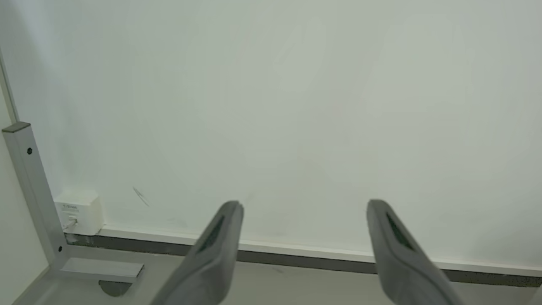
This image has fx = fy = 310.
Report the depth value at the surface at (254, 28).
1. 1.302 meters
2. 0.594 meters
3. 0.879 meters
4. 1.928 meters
2. 0.594 meters
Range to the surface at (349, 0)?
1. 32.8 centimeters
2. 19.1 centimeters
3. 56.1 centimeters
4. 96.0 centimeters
3. 56.1 centimeters
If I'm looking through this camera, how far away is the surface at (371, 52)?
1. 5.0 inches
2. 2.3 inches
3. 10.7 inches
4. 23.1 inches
4. 23.1 inches
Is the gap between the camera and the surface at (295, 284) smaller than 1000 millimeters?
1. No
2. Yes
2. Yes
